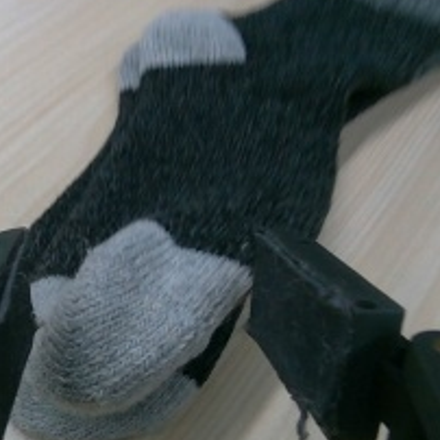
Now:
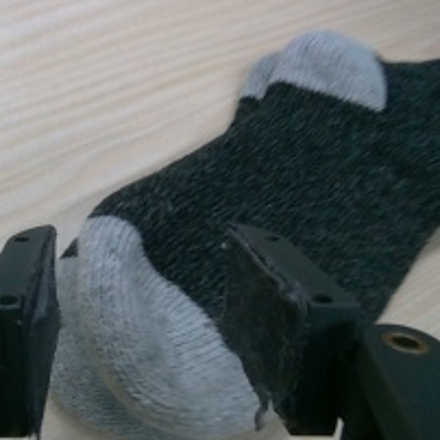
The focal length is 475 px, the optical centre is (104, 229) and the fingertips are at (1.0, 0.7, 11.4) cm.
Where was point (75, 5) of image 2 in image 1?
out of view
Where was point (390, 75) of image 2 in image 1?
[241, 25]
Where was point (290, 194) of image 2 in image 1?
[198, 167]
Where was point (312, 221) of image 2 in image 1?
[228, 174]
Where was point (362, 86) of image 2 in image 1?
[220, 44]
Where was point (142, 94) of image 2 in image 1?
[28, 125]
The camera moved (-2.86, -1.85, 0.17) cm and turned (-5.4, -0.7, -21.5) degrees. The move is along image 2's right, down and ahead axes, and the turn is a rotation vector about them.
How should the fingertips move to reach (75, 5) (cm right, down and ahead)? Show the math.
In image 1: out of view, so can't triangulate
Depth by eye ~ 25.8 cm
Right of the camera = (x - centre x) * depth / focal length = (75 - 104) * 25.8 / 475 = -1.6 cm
Down from the camera = (y - centre y) * depth / focal length = (5 - 229) * 25.8 / 475 = -12.2 cm
Offset = (right, down, depth) - fingertips = (-1.6, -12.2, 25.8) - (1.0, 0.7, 11.4) = (-2.6, -12.9, 14.4) cm
Between the fingers? no
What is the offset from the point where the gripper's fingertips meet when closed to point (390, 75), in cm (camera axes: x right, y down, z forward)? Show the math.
In image 1: (241, 25)
Lens distortion: small
Without the rotation = (241, 25) rotated by (5.4, 0.7, 21.5) degrees = (330, 40)
Shift in x = 330 - 390 = -60 px
Pixels from centre = 330 - 104 = 226 px
Depth = (focal length * move right - pixels from centre * move ahead) / shift = (475 * (-2.86) - 226 * 0.17) / (-60) = (-1358.5 - 38.42) / (-60) = -1396.92 / (-60) = 23.3 cm
Right of the camera ~ 14.2 cm
Down from the camera ~ -7.6 cm
Offset = (right, down, depth) - fingertips = (14.2, -7.6, 23.3) - (1.0, 0.7, 11.4) = (13.2, -8.3, 11.9) cm
Between the fingers? no
